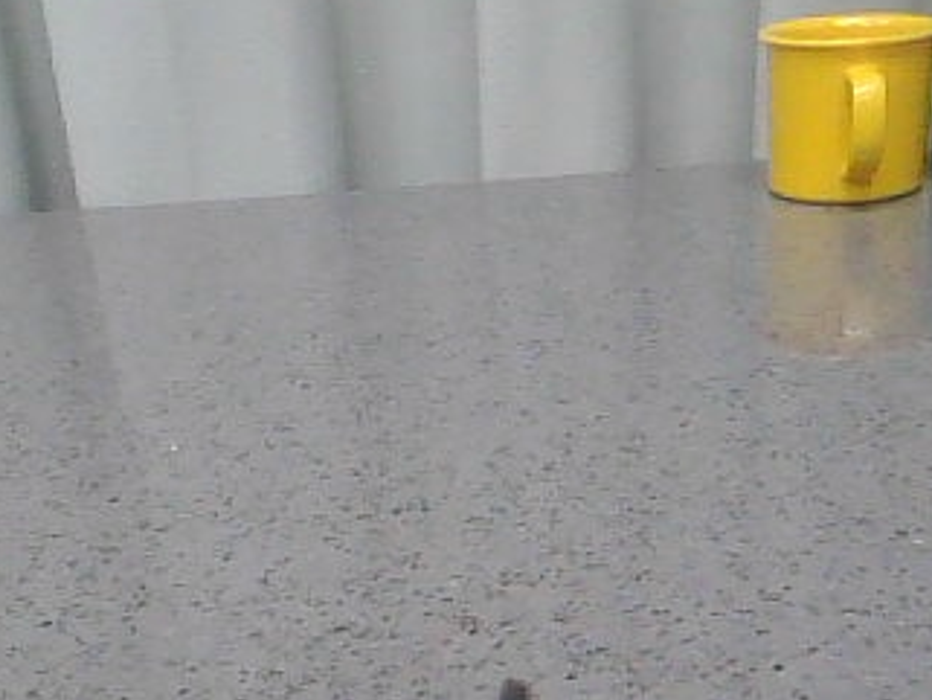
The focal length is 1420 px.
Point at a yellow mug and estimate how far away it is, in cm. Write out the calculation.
Pixel: (852, 74)
Edge pixels: (770, 107), (930, 107)
Apparent span = 930 − 770 = 160 px
Real span ≈ 6.5 cm
Depth = focal length × real span ÷ apparent span = 1420 × 6.5 ÷ 160 = 57.7 cm
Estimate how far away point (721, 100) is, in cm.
70.7
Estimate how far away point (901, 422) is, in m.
0.390
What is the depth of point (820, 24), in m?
0.634
